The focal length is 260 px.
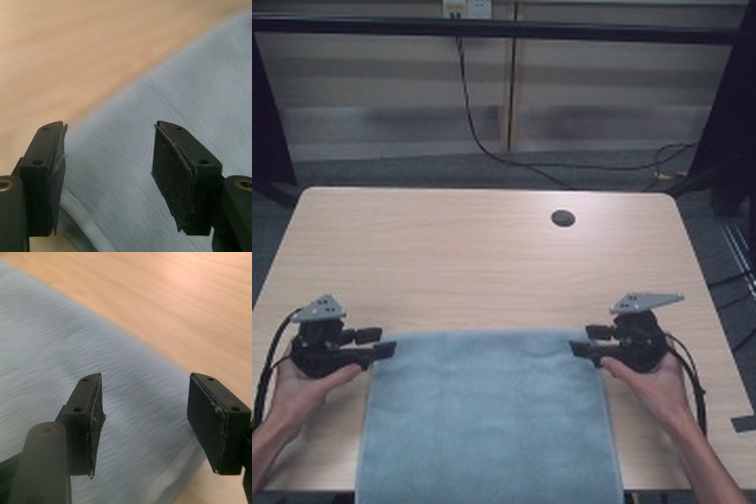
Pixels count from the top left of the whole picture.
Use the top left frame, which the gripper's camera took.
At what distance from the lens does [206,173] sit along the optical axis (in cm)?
7.6

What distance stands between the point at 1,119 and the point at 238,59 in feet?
0.76

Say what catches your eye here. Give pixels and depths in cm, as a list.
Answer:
- towel (213, 113): 21.5 cm

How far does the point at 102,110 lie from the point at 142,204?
0.216ft

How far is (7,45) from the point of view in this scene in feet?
0.63

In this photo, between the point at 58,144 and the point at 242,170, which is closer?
the point at 58,144

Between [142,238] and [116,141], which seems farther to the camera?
[116,141]

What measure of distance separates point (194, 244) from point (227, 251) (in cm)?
7.7

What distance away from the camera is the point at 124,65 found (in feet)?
0.75

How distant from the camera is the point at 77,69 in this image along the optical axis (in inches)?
8.06

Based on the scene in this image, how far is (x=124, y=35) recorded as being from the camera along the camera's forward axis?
259mm

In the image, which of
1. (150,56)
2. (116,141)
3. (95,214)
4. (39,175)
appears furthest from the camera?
(150,56)

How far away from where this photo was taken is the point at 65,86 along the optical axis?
0.618 ft

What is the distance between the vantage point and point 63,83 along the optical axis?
0.19m

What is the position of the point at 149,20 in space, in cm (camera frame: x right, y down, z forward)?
(2.5, -11.8, 29.4)

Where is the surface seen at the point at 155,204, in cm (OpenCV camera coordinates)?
(1.6, 4.3, 14.6)

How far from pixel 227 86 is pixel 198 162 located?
0.606 feet

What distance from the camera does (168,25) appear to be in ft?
0.99
